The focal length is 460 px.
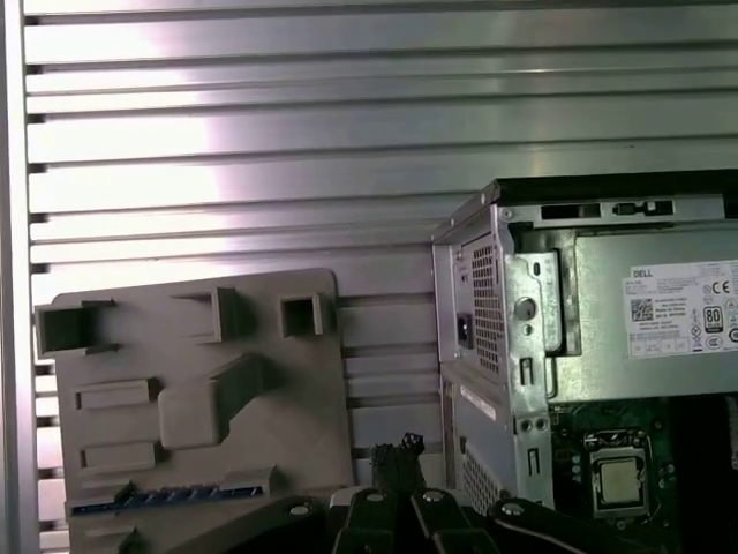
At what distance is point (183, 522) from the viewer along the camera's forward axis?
0.345 metres

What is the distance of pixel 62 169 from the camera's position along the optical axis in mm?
359

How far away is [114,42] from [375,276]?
282 millimetres

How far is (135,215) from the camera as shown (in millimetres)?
359

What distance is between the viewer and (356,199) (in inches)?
14.33

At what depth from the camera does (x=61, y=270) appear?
0.357 metres

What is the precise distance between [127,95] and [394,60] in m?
0.217

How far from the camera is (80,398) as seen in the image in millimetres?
337

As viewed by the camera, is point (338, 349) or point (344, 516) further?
point (338, 349)

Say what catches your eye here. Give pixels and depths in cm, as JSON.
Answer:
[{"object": "grey fixture tray", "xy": [196, 391], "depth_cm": 21.3}]

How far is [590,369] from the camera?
20.8 centimetres

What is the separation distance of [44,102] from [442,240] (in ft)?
1.093

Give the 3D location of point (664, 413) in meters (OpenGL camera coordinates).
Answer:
(0.232, -0.102, -0.352)

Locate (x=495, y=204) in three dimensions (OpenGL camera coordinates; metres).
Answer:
(0.056, 0.034, -0.201)

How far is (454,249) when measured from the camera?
13.35 inches

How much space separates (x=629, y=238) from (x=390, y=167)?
0.200 m

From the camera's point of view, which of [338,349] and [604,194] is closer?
[604,194]
